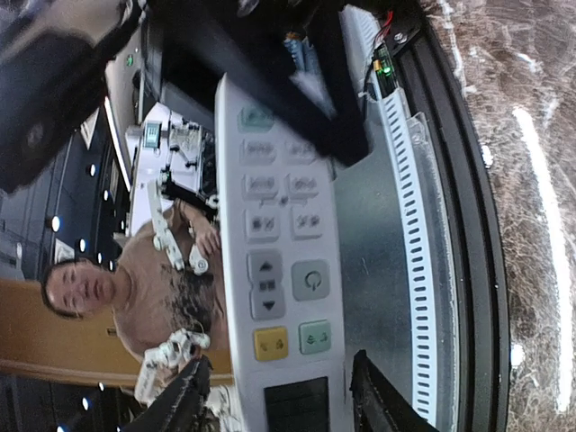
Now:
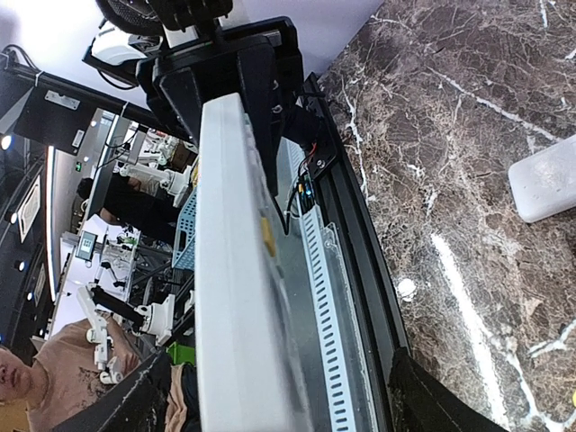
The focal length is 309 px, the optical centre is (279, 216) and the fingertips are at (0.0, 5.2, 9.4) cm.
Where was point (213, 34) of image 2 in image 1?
out of view
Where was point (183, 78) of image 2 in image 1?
out of view
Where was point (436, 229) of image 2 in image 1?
[554, 150]
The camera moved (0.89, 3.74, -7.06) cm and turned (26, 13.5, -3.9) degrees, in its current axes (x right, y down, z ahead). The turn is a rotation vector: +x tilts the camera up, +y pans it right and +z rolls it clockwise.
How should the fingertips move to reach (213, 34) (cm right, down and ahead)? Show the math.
Match in image 1: out of view, so can't triangulate
Estimated depth ~ 16.1 cm
Right of the camera ~ -4.0 cm
Down from the camera ~ -11.0 cm
Offset = (right, down, depth) - fingertips = (-4.0, -11.0, 16.1) - (0.0, 5.2, 9.4) = (-4.0, -16.2, 6.7) cm
Would the fingertips close on that exact spot? no
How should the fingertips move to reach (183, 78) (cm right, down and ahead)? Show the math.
Match in image 1: out of view, so can't triangulate
Estimated depth ~ 15.1 cm
Right of the camera ~ -5.2 cm
Down from the camera ~ -7.5 cm
Offset = (right, down, depth) - fingertips = (-5.2, -7.5, 15.1) - (0.0, 5.2, 9.4) = (-5.2, -12.7, 5.7) cm
Would the fingertips close on that exact spot? no
